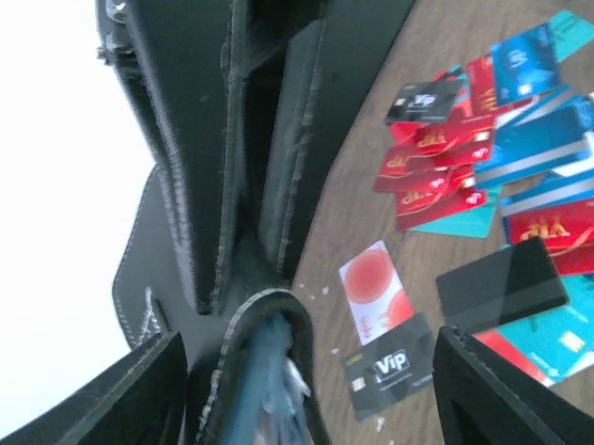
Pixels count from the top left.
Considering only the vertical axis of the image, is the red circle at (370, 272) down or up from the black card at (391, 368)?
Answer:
Up
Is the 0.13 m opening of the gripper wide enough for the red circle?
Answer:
Yes
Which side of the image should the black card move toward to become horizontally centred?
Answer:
Left
